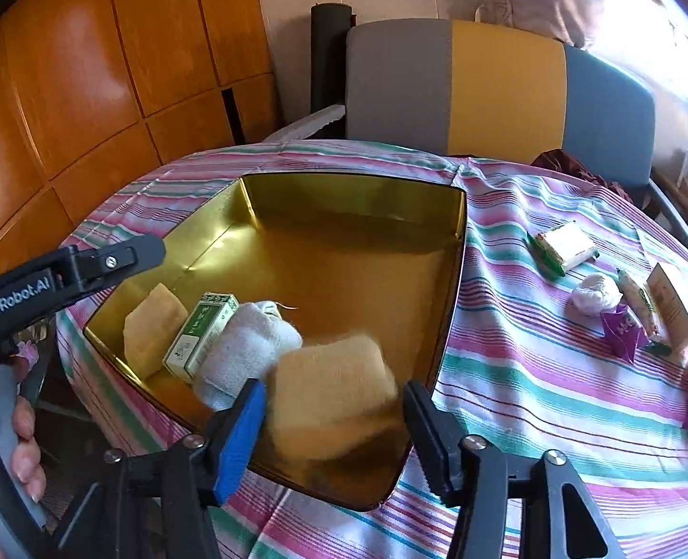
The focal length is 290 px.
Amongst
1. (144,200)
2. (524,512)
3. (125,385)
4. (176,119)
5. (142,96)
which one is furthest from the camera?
(176,119)

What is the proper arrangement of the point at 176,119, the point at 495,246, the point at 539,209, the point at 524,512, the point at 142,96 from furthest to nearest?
the point at 176,119 > the point at 142,96 > the point at 539,209 > the point at 495,246 > the point at 524,512

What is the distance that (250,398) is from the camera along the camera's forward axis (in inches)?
3.77

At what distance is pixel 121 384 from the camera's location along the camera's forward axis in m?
0.20

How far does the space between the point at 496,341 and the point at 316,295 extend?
5.93 inches

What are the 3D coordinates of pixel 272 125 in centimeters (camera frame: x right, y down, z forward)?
(-34.7, -78.3, 129.0)

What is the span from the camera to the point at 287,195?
351 mm

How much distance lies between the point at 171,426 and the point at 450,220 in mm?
312

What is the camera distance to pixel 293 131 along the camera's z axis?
0.74m

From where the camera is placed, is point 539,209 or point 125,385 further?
point 539,209

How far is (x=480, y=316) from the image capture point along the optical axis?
0.21 meters

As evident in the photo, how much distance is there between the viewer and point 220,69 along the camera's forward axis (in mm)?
905

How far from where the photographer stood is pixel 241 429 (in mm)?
82

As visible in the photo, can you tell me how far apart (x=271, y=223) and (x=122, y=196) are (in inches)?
22.81

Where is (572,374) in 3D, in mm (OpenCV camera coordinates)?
(179, 68, 167)

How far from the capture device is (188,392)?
0.626 ft

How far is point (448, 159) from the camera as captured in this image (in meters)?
0.45

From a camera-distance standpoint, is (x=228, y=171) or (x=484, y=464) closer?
(x=484, y=464)

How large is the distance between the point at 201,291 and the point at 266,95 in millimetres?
1315

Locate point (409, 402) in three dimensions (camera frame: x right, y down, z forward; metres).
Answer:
(0.025, 0.046, 0.101)

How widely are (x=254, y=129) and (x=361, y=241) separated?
119.2 cm

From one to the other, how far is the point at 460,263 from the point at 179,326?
0.21 meters
